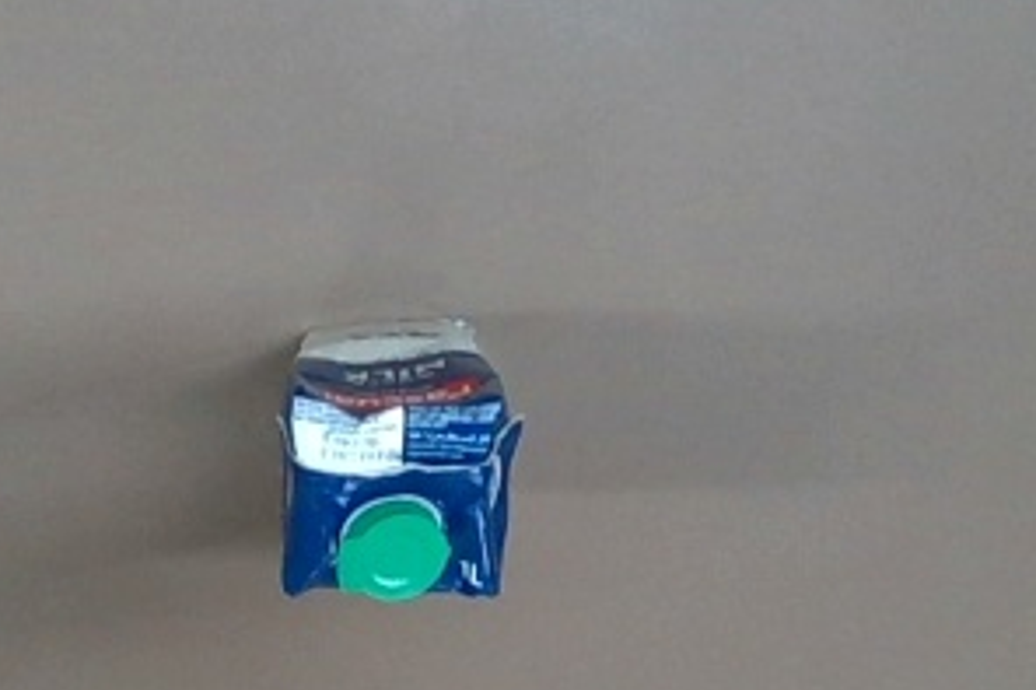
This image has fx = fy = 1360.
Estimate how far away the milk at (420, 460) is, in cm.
41.9
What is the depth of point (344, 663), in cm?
64.4
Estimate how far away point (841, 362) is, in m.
0.599
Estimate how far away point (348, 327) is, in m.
0.605
